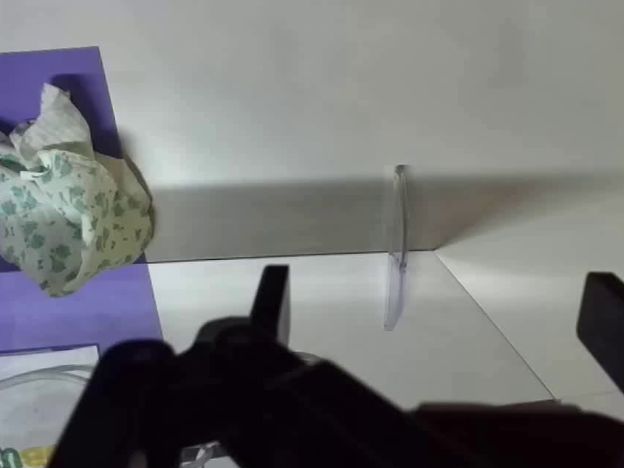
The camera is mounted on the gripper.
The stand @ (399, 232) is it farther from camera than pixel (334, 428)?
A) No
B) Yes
B) Yes
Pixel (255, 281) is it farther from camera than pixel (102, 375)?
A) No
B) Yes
B) Yes
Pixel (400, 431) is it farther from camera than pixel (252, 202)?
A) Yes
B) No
B) No
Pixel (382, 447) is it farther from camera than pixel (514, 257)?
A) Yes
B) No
B) No
